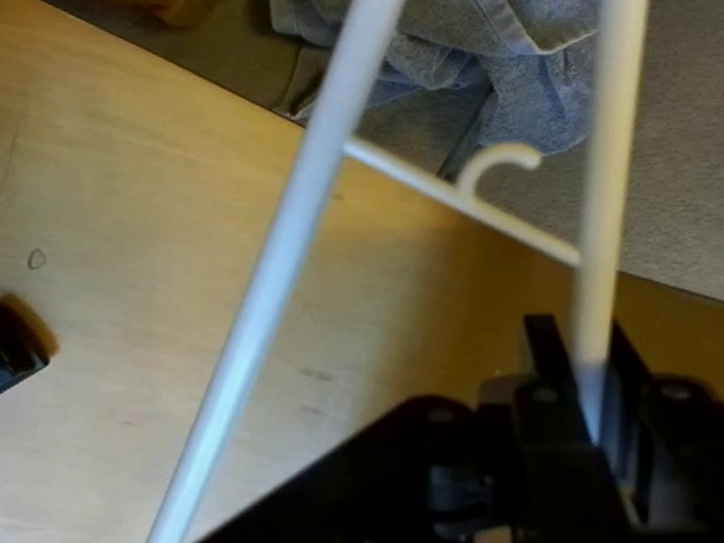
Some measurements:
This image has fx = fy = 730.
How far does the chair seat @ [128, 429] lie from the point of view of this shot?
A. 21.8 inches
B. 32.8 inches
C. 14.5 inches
A
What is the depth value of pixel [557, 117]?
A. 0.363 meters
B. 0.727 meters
B
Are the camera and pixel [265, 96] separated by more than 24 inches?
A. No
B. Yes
B
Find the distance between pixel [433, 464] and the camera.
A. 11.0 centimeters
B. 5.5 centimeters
A
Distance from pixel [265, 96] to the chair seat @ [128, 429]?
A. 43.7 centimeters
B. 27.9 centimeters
A
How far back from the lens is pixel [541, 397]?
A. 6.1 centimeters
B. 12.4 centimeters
B
